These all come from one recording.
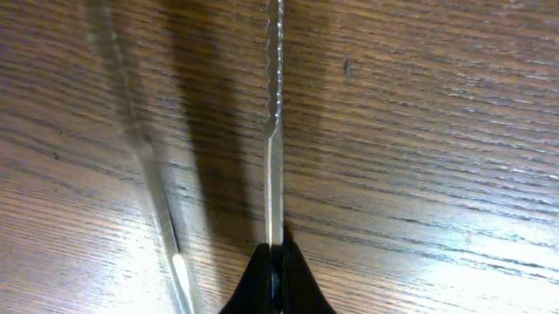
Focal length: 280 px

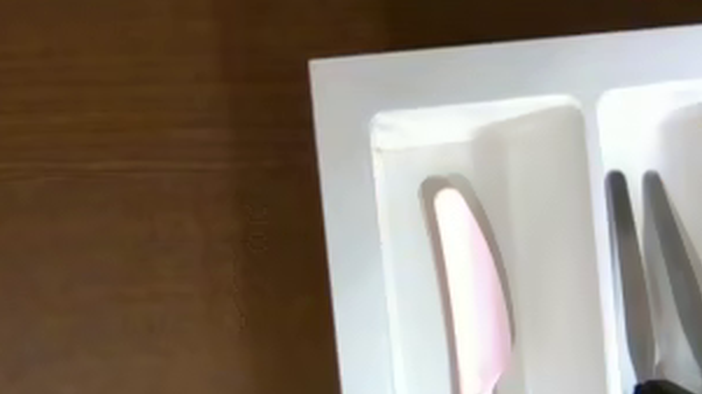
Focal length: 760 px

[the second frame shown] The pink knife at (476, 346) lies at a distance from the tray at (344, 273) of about 8 centimetres.
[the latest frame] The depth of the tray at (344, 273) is 26 centimetres.
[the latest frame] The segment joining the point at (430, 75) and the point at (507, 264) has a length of 10 centimetres.
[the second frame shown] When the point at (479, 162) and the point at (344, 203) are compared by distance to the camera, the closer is the point at (344, 203).
